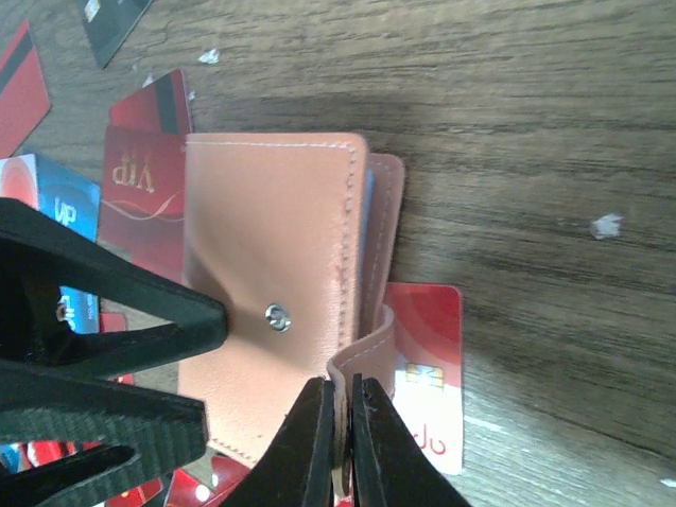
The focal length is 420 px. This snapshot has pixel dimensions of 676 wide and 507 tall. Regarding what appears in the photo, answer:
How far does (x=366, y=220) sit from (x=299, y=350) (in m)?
0.041

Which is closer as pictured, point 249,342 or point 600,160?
point 600,160

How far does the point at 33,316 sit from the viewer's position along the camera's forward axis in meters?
0.125

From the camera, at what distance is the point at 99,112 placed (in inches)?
7.70

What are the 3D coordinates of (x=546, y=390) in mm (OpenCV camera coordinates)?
(52, 34, 102)

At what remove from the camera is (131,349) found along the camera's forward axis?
13.1cm

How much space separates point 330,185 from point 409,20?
5.2cm

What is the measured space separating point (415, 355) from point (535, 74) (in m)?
0.079

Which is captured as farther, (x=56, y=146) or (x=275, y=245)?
(x=56, y=146)

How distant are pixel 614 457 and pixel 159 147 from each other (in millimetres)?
185

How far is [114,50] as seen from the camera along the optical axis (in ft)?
0.607

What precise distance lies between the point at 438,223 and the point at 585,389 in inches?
2.11

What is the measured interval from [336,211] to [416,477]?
0.213ft

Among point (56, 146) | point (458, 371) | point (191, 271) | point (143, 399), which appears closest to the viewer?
point (143, 399)

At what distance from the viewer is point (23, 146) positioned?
0.789 ft

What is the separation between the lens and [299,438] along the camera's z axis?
66mm

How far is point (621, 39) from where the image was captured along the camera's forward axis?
0.289 ft

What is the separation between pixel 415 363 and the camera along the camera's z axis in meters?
0.119

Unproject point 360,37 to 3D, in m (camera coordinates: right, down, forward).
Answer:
(0.007, -0.063, 0.120)

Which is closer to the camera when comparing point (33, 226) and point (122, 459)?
point (122, 459)

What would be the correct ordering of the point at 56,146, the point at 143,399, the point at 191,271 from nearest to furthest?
the point at 143,399, the point at 191,271, the point at 56,146

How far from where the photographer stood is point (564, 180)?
0.316 ft

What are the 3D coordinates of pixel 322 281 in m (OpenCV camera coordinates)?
(-0.004, 0.007, 0.109)
